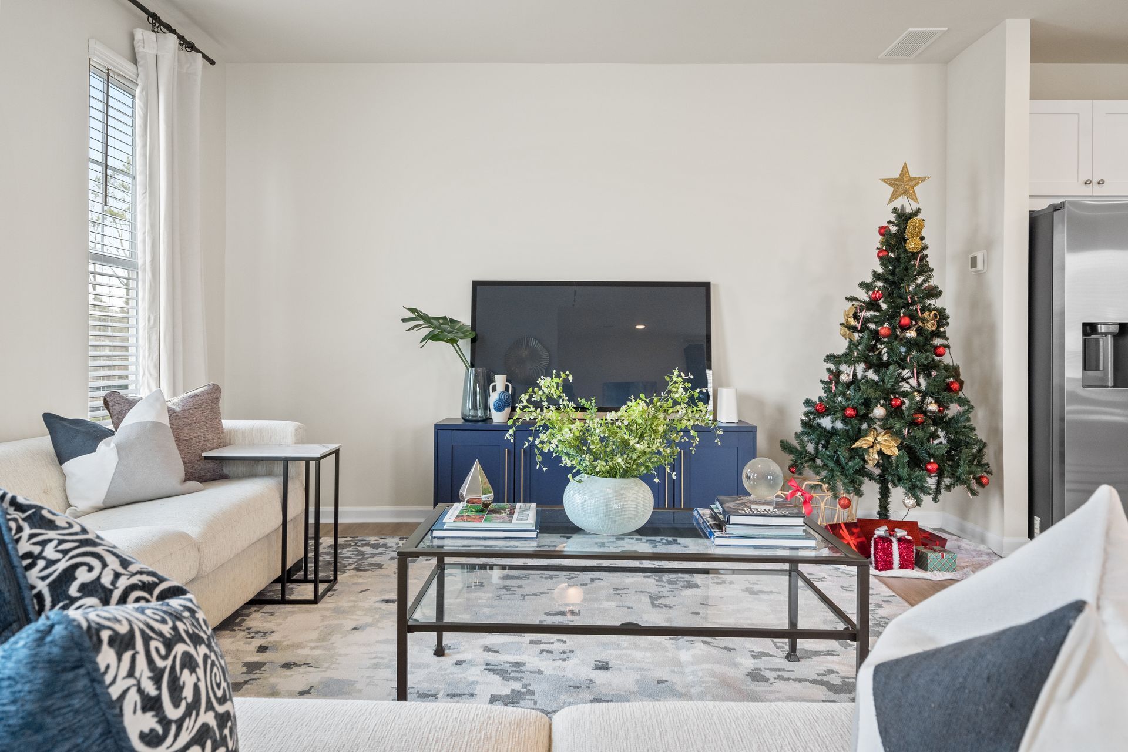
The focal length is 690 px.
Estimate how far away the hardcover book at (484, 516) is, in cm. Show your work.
Endpoints: (446, 516), (536, 516)
Physical size ≈ 27.5 cm
Size in the image = 536 - 446 = 90 px
Depth = focal length * physical size / size in the image = 690 * 27.5 / 90 = 210.8 cm
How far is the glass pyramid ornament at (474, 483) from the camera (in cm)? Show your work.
Endpoints: (477, 459), (477, 504)
Physical size ≈ 14.7 cm
Size in the image = 504 - 459 = 45 px
Depth = focal length * physical size / size in the image = 690 * 14.7 / 45 = 225.4 cm
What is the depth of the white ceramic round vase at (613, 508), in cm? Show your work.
Endpoints: (563, 502), (653, 508)
Physical size ≈ 26.7 cm
Size in the image = sqrt((653 - 563)^2 + (508 - 502)^2) = 90 px
Depth = focal length * physical size / size in the image = 690 * 26.7 / 90 = 204.7 cm
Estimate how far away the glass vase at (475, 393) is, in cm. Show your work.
Endpoints: (475, 367), (475, 421)
Physical size ≈ 32.2 cm
Size in the image = 421 - 367 = 54 px
Depth = focal length * physical size / size in the image = 690 * 32.2 / 54 = 411.4 cm
